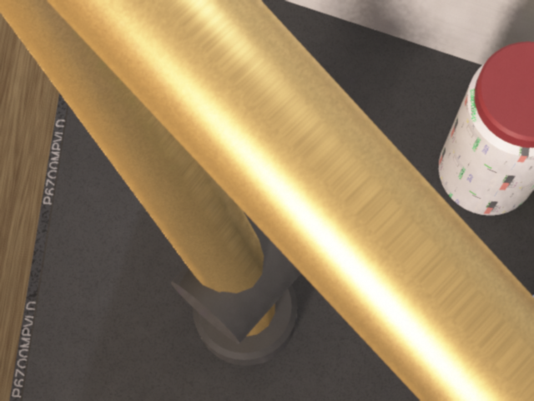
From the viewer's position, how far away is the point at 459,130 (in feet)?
2.133

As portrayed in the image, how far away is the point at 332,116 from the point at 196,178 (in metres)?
0.220

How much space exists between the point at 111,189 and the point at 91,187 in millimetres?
15

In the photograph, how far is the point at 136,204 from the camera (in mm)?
739

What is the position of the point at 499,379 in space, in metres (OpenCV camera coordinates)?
(0.060, 0.046, 0.252)

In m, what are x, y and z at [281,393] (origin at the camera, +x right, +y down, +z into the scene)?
(0.010, 0.137, 0.693)

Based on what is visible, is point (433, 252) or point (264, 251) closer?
point (433, 252)

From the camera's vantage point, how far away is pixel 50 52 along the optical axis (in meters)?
0.367

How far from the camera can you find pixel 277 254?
0.571 m

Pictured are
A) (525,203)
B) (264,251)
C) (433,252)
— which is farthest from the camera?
(525,203)

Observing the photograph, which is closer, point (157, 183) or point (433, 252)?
point (433, 252)

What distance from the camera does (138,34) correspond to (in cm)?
24.7

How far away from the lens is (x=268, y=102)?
247mm

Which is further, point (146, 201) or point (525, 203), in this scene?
point (525, 203)

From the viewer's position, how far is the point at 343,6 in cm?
76.4

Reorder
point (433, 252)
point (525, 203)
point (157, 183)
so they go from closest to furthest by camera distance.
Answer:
point (433, 252), point (157, 183), point (525, 203)

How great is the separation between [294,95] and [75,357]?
49.8cm

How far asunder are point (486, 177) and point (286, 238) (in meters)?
0.425

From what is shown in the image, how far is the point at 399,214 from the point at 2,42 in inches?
43.22

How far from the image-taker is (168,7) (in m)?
0.245

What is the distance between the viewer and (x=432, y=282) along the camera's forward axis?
0.821ft

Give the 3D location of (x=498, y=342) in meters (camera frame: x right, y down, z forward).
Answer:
(0.060, 0.037, 0.252)

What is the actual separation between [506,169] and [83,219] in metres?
0.315
